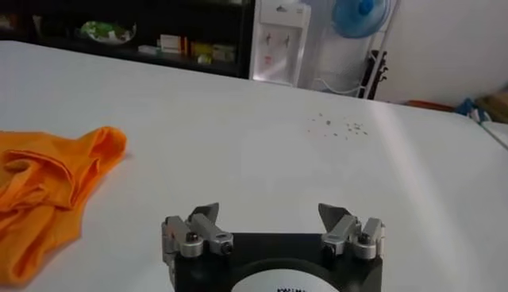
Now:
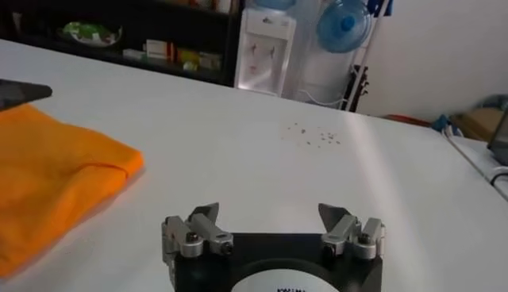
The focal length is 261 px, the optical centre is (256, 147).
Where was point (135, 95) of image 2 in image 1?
[158, 92]
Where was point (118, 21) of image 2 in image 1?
[132, 18]
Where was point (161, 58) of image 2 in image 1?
[175, 52]
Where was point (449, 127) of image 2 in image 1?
[475, 111]
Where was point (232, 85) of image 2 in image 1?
[246, 77]
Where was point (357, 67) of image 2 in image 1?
[375, 53]
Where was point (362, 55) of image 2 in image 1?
[380, 39]
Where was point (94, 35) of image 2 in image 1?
[110, 33]
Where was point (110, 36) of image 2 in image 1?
[125, 33]
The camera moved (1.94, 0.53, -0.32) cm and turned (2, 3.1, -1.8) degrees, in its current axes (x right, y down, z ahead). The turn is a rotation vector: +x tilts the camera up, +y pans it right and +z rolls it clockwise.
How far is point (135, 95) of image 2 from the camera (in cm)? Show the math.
In image 1: (158, 92)
Lens distortion: small
Without the rotation = (158, 92) rotated by (-2, -3.1, 1.8) degrees = (144, 97)
Parallax in x = 144 - 135 = 9 px, too small to triangulate
Depth by eye ~ 52.8 cm
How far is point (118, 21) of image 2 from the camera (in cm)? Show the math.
In image 1: (132, 18)
Lens distortion: small
Without the rotation = (132, 18) rotated by (-2, -3.1, 1.8) degrees = (121, 22)
Parallax in x = 121 - 118 = 3 px, too small to triangulate
Depth by eye ~ 183.2 cm
